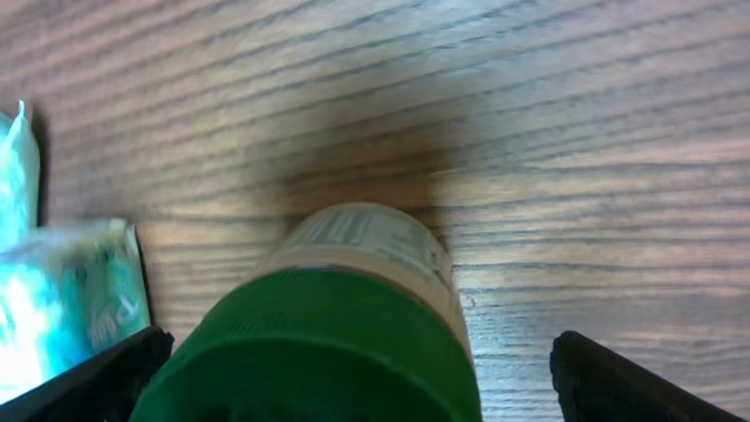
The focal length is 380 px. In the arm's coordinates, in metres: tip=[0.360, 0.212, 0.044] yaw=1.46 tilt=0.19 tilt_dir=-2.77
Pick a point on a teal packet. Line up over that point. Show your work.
Teal packet: pixel (74, 305)
Where the gripper would land: (384, 267)
Gap right in the picture ≈ -0.094 m
Gap up in the picture ≈ -0.001 m
Picture right, in the arm's axes = (cos(yaw), sin(yaw)) = (cos(1.46), sin(1.46)) = (0.111, 0.994)
Picture up, in the arm's axes = (-sin(yaw), cos(yaw)) = (-0.994, 0.111)
Move = gap right * picture right + gap up * picture up = -0.094 * (0.111, 0.994) + (-0.001) * (-0.994, 0.111) = (-0.009, -0.094) m
New position = tip + move = (0.360, 0.212) + (-0.009, -0.094) = (0.351, 0.118) m
Length of the move = sqrt((-0.009)^2 + (-0.094)^2) = 0.094 m
Lined up before the move (within 0.02 m)? 0.094 >= 0.02, so no
